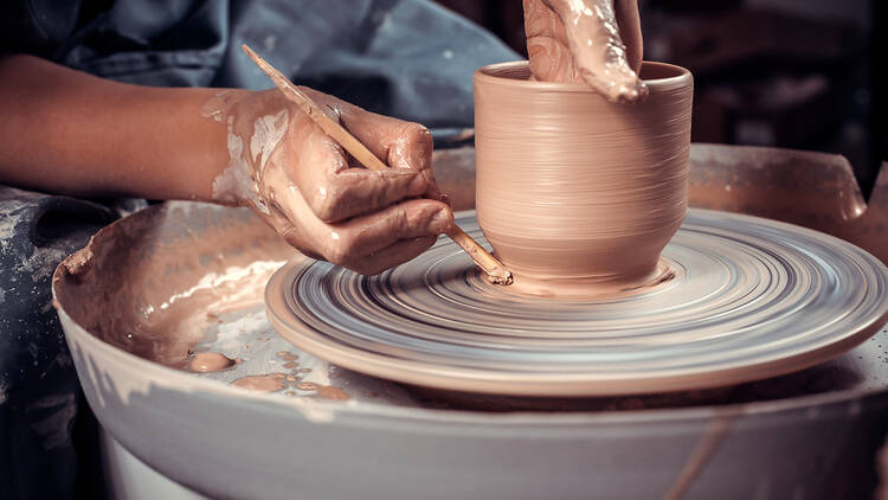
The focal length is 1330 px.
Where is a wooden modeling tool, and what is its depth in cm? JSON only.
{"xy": [374, 162], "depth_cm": 63.7}
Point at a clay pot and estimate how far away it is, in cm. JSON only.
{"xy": [580, 178], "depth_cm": 61.4}
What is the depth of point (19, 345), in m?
0.639
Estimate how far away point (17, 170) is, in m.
0.759
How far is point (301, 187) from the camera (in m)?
0.635
